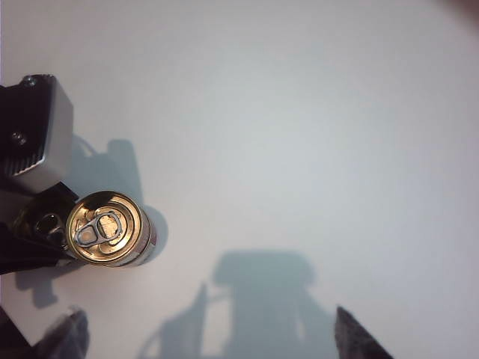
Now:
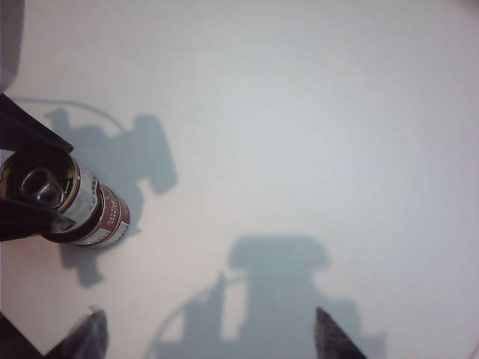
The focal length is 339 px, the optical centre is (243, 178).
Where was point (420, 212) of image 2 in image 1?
[466, 272]
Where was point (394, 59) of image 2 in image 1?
[444, 110]
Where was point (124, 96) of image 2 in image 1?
[172, 124]
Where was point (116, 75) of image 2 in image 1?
[166, 102]
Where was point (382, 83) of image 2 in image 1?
[431, 133]
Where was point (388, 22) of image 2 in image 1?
[439, 72]
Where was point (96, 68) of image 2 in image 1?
[146, 94]
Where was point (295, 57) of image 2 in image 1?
[345, 100]
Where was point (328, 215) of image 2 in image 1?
[371, 267]
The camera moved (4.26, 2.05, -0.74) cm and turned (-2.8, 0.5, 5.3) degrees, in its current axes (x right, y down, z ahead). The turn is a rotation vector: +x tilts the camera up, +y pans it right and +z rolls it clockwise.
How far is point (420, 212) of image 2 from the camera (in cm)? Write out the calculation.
Match in image 1: (466, 272)
Lens distortion: small
With the camera's turn undone = (466, 272) rotated by (2.8, -0.5, -5.3) degrees = (466, 234)
Shift in x = 466 − 420 = 46 px
Pixels from centre = 466 − 243 = 223 px
Depth = (focal length × move right − pixels from centre × move ahead) ÷ shift = (339 × 4.26 − 223 × (-0.74)) ÷ 46 = (1444.14 − (-165.02)) ÷ 46 = 1609.16 ÷ 46 = 35.0 cm
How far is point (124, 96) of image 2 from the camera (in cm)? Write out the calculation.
Match in image 1: (172, 124)
Lens distortion: small
With the camera's turn undone = (172, 124) rotated by (2.8, -0.5, -5.3) degrees = (163, 114)
Shift in x = 163 − 124 = 39 px
Pixels from centre = 163 − 243 = -80 px
Depth = (focal length × move right − pixels from centre × move ahead) ÷ shift = (339 × 4.26 − (-80) × (-0.74)) ÷ 39 = (1444.14 − 59.2) ÷ 39 = 1384.94 ÷ 39 = 35.5 cm
